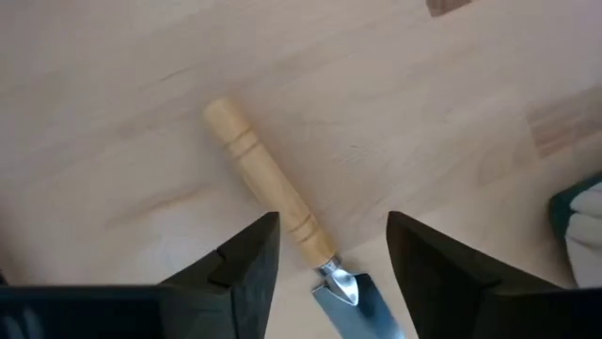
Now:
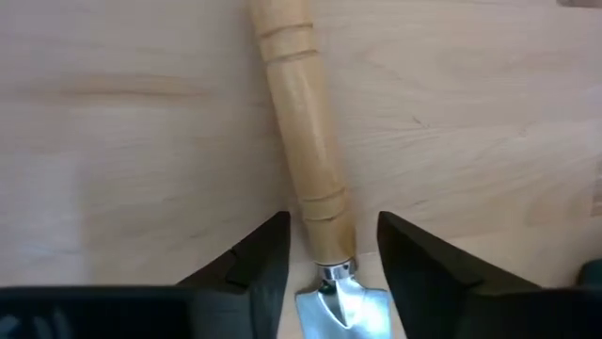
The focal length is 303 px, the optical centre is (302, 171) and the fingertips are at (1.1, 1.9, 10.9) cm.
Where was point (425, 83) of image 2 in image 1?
[350, 117]
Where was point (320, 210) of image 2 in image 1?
[296, 237]
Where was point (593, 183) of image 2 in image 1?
[529, 132]
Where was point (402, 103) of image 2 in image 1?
[337, 138]
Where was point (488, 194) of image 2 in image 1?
[436, 174]
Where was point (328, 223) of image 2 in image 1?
[305, 243]
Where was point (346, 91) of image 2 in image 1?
[295, 147]
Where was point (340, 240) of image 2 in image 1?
[317, 248]
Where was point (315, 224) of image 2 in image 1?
[300, 245]
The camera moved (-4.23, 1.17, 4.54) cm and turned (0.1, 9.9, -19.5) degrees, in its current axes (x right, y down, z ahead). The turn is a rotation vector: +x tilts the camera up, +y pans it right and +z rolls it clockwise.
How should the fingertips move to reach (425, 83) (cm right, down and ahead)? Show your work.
Same point in image 1: (350, 117)
Lens distortion: small
Corrected for the turn = (350, 117) rotated by (-0.1, -9.9, 19.5) degrees = (313, 128)
Parallax in x = 313 - 425 = -112 px
Pixels from centre = 313 - 302 = 11 px
Depth = (focal length * move right - pixels from centre * move ahead) / parallax = (303 * (-4.23) - 11 * 4.54) / (-112) = (-1281.69 - 49.94) / (-112) = -1331.63 / (-112) = 11.9 cm
Right of the camera = (x - centre x) * depth / focal length = (425 - 302) * 11.9 / 303 = 4.8 cm
Down from the camera = (y - centre y) * depth / focal length = (83 - 171) * 11.9 / 303 = -3.5 cm
Offset = (right, down, depth) - fingertips = (4.8, -3.5, 11.9) - (1.1, 1.9, 10.9) = (3.7, -5.4, 1.0) cm
Between the fingers? no
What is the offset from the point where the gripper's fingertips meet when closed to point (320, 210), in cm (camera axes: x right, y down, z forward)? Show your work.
Same point in image 1: (296, 237)
Lens distortion: small
Corrected for the turn = (296, 237) rotated by (-0.1, -9.9, 19.5) degrees = (221, 224)
Parallax in x = 221 - 320 = -99 px
Pixels from centre = 221 - 302 = -81 px
Depth = (focal length * move right - pixels from centre * move ahead) / parallax = (303 * (-4.23) - (-81) * 4.54) / (-99) = (-1281.69 - (-367.74)) / (-99) = -913.95 / (-99) = 9.2 cm
Right of the camera = (x - centre x) * depth / focal length = (320 - 302) * 9.2 / 303 = 0.5 cm
Down from the camera = (y - centre y) * depth / focal length = (210 - 171) * 9.2 / 303 = 1.2 cm
Offset = (right, down, depth) - fingertips = (0.5, 1.2, 9.2) - (1.1, 1.9, 10.9) = (-0.6, -0.7, -1.7) cm
Between the fingers? maybe
